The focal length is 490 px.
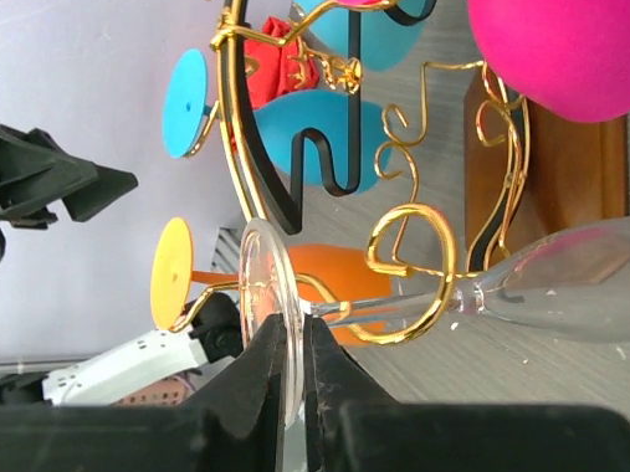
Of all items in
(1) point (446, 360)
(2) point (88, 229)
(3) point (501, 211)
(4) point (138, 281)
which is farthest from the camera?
(4) point (138, 281)

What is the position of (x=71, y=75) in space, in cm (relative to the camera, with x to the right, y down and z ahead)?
(-36.6, -24.1, 73.5)

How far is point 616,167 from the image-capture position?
0.36 meters

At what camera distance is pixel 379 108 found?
1.326 feet

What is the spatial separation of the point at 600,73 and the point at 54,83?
735mm

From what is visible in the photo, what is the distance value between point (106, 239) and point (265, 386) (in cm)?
85.1

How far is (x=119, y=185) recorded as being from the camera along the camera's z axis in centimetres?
46.5

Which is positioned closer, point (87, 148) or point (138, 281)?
point (87, 148)

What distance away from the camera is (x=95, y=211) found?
47.1 centimetres

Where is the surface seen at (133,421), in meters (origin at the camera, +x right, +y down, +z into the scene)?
(-0.013, 0.013, 0.033)

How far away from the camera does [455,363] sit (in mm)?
470

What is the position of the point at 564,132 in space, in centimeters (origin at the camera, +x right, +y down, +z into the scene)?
(19.3, -8.0, 38.6)

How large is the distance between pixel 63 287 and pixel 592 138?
830mm

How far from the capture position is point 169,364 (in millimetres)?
608

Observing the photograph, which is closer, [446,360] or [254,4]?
[446,360]

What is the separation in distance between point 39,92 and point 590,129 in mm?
722

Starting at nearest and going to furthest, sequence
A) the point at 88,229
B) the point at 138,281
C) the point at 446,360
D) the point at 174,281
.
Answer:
the point at 174,281
the point at 446,360
the point at 88,229
the point at 138,281

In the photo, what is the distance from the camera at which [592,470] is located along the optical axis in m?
0.03

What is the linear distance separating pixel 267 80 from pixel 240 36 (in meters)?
0.49

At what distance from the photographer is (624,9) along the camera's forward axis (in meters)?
0.22

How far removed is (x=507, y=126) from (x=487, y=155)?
33mm

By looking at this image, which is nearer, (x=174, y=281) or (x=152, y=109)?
(x=174, y=281)

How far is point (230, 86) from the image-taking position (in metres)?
0.25
